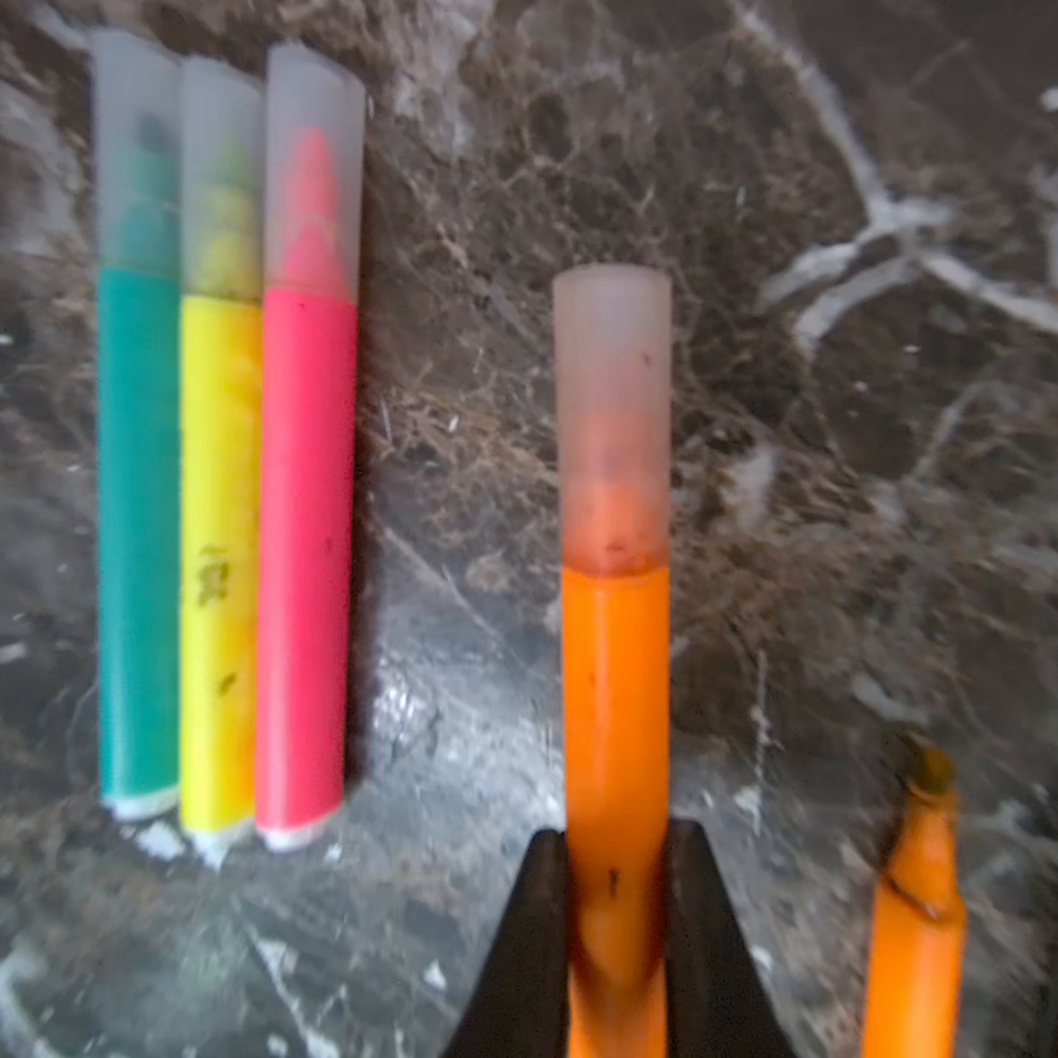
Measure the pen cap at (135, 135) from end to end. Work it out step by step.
Physical size: about 3.9 cm
Endpoints: (135, 36), (135, 270)
Size in the image = 270 - 36 = 234 px
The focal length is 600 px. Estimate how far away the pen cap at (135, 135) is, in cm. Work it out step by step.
Depth = focal length * physical size / size in the image = 600 * 3.9 / 234 = 10.0 cm
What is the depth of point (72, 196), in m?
0.119
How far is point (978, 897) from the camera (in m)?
0.117
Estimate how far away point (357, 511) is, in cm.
12.1
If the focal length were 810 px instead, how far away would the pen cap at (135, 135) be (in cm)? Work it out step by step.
Depth = focal length * physical size / size in the image = 810 * 3.9 / 234 = 13.5 cm
